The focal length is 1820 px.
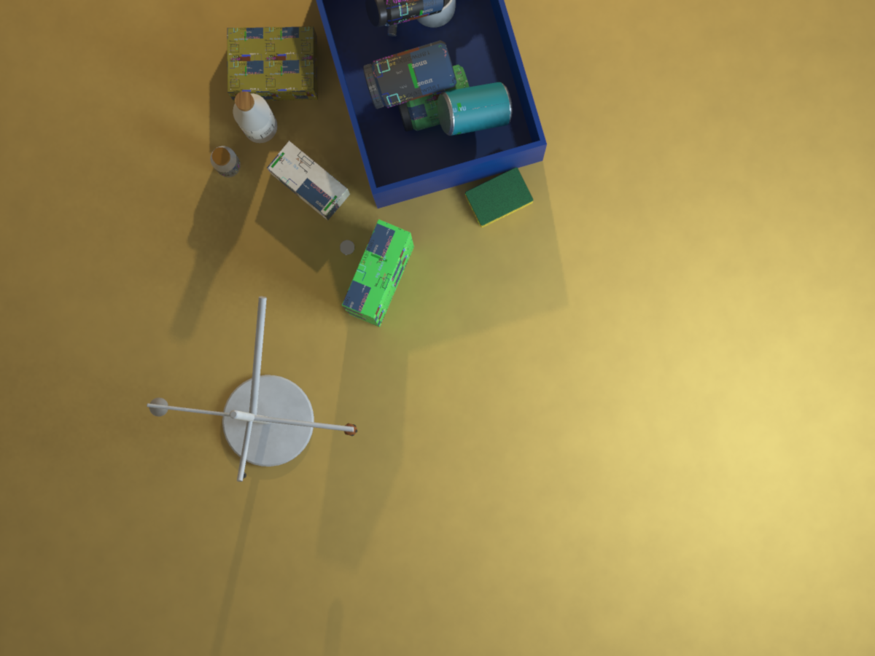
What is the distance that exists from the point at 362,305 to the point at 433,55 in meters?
0.436

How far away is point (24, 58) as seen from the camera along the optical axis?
3205 millimetres

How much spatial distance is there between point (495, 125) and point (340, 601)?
0.855 metres

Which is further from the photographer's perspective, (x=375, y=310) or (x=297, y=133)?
(x=297, y=133)

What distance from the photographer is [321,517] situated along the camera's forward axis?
3.139m

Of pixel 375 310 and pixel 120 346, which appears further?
pixel 120 346

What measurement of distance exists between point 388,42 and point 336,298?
18.06 inches

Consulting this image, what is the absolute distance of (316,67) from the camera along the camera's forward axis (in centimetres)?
317.8

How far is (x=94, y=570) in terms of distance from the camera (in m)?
3.139

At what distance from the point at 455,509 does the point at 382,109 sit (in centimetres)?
70.7

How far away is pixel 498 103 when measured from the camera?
3.043 m

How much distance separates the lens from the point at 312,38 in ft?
10.229

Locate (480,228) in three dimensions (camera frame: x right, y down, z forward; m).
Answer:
(0.076, -0.173, 3.170)

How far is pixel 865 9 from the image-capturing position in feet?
10.452

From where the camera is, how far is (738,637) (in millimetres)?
3113

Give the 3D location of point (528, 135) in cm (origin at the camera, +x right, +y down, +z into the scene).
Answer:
(15.8, -33.6, 317.7)
